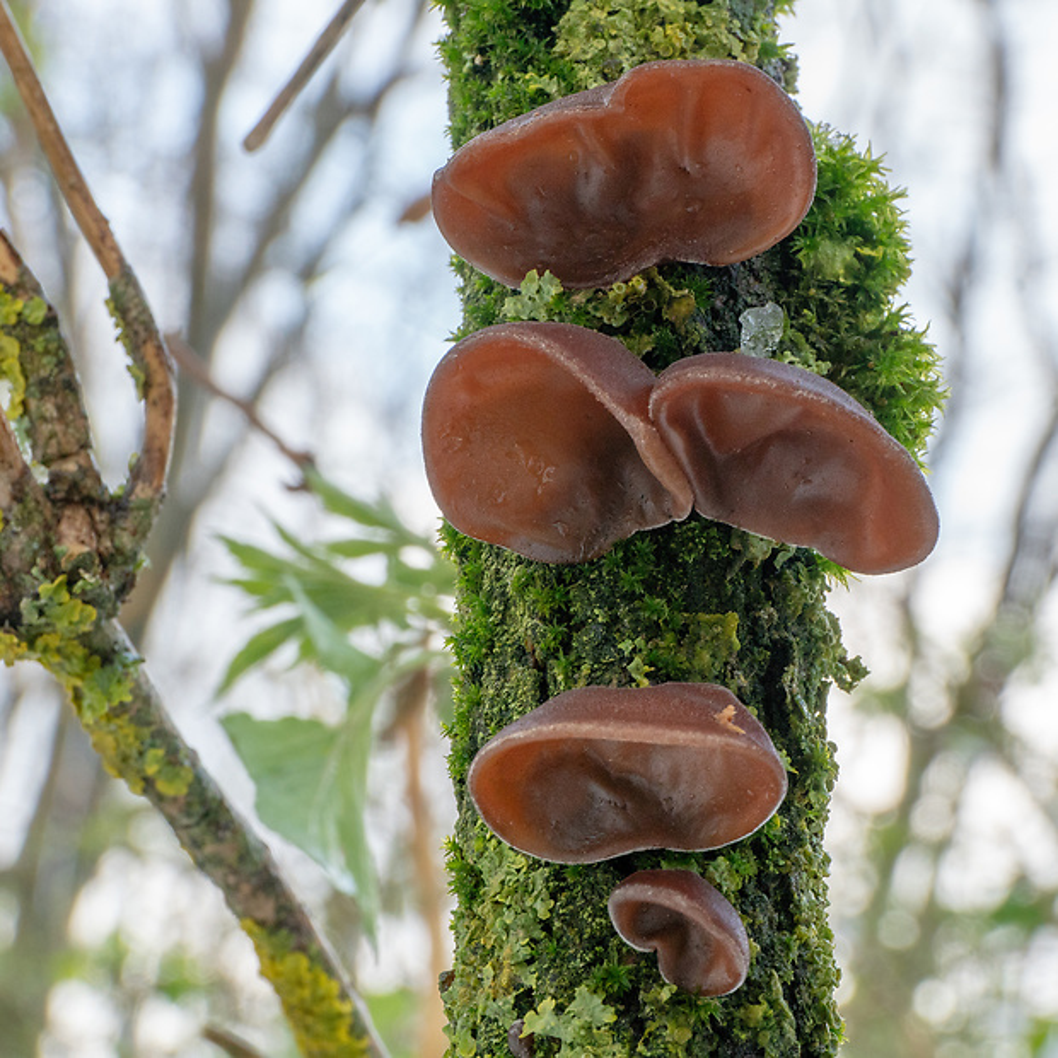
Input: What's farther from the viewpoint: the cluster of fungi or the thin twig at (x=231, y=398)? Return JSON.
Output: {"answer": "thin twig"}
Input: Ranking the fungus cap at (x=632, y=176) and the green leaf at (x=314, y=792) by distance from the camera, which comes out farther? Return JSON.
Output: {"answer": "green leaf"}
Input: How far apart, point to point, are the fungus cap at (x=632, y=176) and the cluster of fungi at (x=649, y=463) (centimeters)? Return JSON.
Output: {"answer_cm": 4.3}
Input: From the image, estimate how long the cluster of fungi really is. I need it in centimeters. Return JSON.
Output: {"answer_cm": 11.8}
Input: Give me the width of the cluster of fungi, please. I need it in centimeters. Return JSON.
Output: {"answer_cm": 6.2}
